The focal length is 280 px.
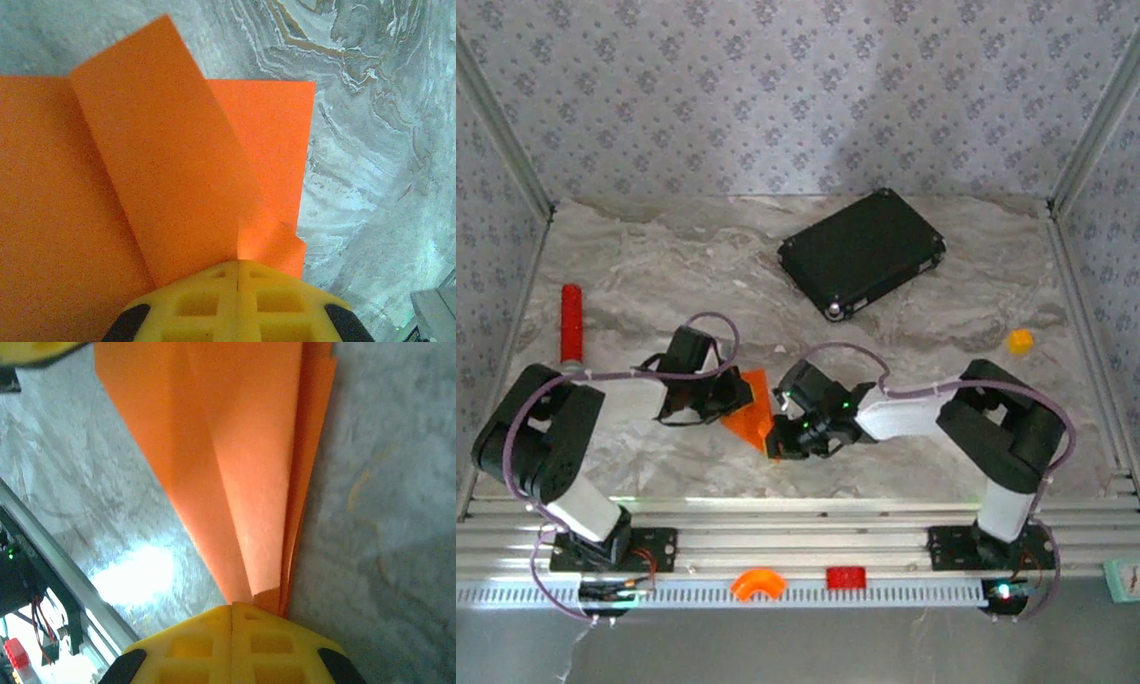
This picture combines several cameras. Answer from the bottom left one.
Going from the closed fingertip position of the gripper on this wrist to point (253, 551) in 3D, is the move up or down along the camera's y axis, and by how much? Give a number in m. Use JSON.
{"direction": "up", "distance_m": 0.025}

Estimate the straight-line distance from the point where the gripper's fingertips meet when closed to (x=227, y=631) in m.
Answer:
0.022

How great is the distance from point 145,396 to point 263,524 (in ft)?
0.201

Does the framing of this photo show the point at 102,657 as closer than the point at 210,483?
No

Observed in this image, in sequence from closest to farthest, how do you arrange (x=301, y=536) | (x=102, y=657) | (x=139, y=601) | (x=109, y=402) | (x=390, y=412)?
1. (x=390, y=412)
2. (x=301, y=536)
3. (x=109, y=402)
4. (x=139, y=601)
5. (x=102, y=657)

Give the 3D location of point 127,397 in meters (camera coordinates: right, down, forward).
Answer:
(-0.037, -0.043, 0.102)

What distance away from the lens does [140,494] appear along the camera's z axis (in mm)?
117

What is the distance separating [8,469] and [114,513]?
191 mm

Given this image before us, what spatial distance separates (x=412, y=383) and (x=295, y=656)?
5.9 centimetres

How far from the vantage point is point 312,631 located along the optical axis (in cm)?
7.2

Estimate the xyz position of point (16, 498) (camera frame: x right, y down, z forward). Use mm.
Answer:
(-229, -16, 296)

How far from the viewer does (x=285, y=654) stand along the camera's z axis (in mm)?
61

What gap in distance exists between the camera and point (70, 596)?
236mm

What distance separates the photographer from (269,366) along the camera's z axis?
0.203ft

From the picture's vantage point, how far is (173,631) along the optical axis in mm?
72

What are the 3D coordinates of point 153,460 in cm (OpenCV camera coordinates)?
(-2.7, -1.9, 10.1)

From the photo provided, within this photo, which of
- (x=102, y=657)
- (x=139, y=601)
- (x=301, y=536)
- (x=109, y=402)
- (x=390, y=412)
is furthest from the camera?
(x=102, y=657)

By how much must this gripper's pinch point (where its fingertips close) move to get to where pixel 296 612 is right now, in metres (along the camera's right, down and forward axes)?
(0.018, -0.007, -0.013)

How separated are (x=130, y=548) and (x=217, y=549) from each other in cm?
6.6

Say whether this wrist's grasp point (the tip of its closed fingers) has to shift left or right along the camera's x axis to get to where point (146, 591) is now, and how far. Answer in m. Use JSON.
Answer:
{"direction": "left", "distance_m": 0.043}

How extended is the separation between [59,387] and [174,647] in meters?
0.139

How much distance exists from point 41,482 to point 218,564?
0.177 m

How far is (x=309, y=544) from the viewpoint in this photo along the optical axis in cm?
7.1

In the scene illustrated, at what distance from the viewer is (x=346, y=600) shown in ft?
0.226

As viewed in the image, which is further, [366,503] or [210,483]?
[210,483]

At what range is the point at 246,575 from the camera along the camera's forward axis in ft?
0.276

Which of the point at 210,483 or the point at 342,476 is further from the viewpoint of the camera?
the point at 210,483
